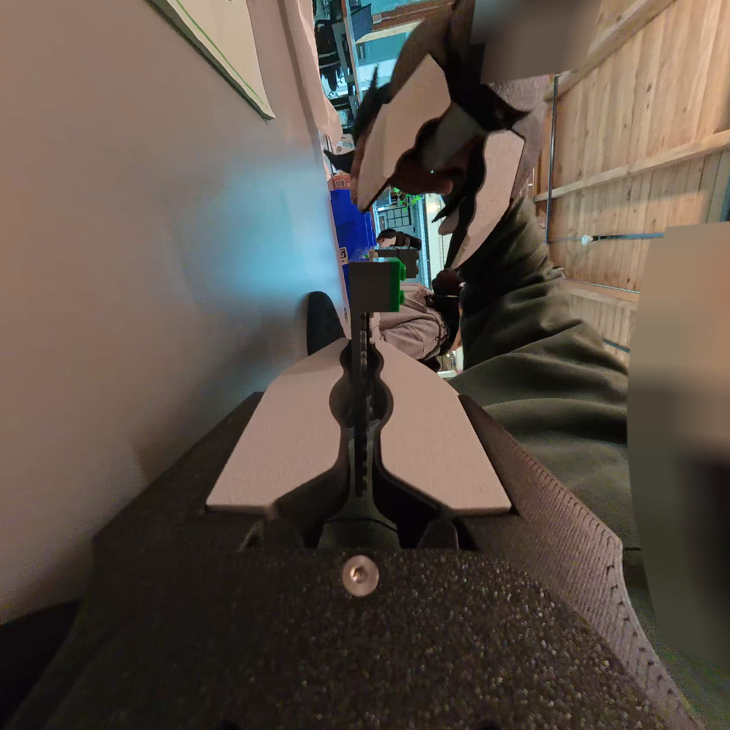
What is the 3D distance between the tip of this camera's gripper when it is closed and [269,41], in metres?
0.404

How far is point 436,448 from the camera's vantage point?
77 mm

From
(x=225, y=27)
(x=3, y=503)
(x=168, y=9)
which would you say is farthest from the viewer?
(x=225, y=27)

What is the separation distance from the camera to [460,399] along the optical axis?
93mm

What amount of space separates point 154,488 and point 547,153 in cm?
598.4

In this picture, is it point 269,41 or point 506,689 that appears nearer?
point 506,689

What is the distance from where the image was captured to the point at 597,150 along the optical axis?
11.924ft

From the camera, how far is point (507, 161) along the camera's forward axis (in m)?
0.191

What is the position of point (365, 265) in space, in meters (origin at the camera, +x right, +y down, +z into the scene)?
(0.000, -0.031, 0.097)

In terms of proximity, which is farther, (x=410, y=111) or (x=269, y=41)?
(x=269, y=41)

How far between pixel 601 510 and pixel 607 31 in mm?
4763

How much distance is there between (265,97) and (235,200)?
0.178 m

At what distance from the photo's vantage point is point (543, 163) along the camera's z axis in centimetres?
451.5

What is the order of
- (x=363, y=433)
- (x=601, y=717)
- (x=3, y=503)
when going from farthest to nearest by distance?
(x=363, y=433) → (x=3, y=503) → (x=601, y=717)

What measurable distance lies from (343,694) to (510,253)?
408 mm

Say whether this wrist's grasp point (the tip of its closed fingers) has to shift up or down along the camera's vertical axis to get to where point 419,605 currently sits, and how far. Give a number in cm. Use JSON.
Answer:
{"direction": "down", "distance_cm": 4.5}

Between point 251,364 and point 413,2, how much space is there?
6.312 metres

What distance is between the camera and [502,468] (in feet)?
0.236

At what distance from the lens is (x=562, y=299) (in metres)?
0.396

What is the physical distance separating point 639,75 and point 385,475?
190.16 inches

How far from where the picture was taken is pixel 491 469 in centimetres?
7.2

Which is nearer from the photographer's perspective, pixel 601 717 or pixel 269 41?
pixel 601 717

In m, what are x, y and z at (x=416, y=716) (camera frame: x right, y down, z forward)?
(0.006, 0.042, 0.037)

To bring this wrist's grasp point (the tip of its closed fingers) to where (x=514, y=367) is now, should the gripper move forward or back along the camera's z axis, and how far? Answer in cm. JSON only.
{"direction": "forward", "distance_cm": 19.9}

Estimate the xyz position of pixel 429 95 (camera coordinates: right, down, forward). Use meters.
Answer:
(0.036, -0.152, 0.173)

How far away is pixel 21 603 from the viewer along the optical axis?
0.072m

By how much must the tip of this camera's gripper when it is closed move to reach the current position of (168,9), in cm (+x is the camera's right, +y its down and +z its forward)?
(-9.6, -16.7, 0.8)
